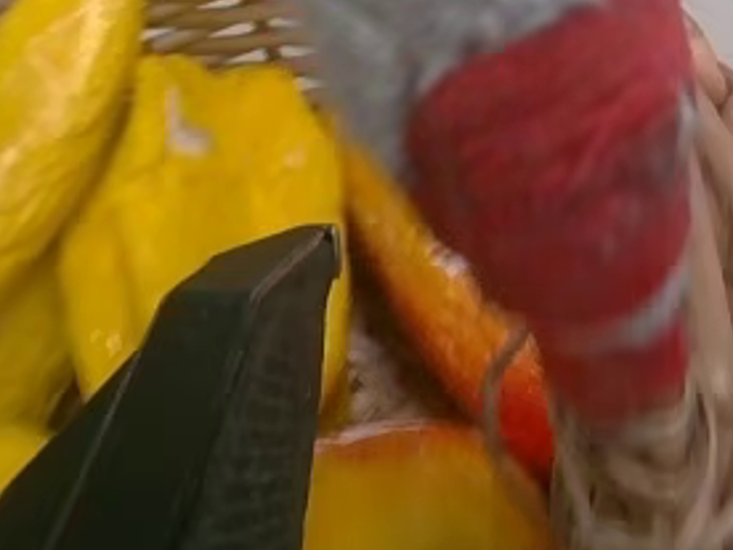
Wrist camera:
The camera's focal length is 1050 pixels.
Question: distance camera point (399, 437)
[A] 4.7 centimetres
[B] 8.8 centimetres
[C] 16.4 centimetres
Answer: [C]

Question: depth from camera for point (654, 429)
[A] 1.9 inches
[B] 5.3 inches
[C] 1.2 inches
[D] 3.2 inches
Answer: [D]

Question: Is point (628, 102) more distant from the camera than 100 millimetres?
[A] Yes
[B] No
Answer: [B]

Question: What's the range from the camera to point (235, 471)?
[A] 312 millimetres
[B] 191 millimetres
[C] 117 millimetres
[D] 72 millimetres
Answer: [D]

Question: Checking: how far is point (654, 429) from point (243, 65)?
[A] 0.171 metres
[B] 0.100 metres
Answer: [A]

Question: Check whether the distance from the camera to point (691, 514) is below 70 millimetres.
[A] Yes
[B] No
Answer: [B]

